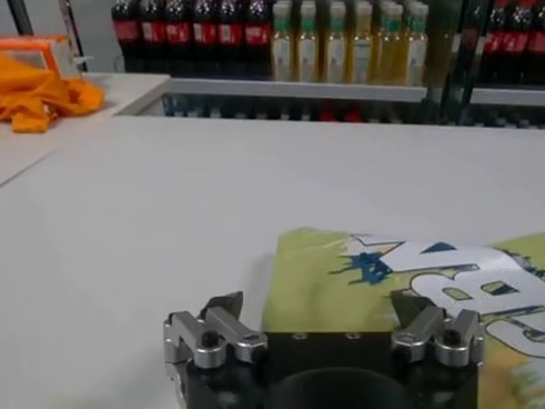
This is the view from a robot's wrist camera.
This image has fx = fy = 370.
**Say which is more distant from the camera: point (406,276) or point (471,120).
(1) point (406,276)
(2) point (471,120)**
(2)

**How far does point (377,225) lie from the point of view of this shot?
(1) 7.3 inches
(2) 13.2 inches
(3) 43.3 inches
(4) 23.9 inches**
(2)

**I'm trying to figure out if point (417,106) or point (271,273) is closer to the camera. Which?
(1) point (417,106)
(2) point (271,273)**
(2)

